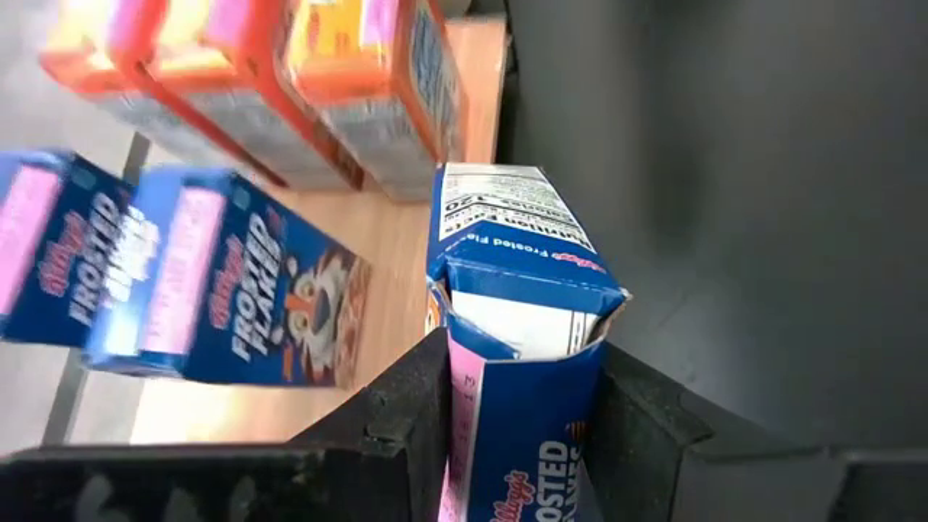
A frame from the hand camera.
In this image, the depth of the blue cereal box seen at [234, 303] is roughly seventeen centimetres.
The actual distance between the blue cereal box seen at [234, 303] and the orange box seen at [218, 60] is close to nine centimetres.
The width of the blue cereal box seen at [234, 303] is seven centimetres.
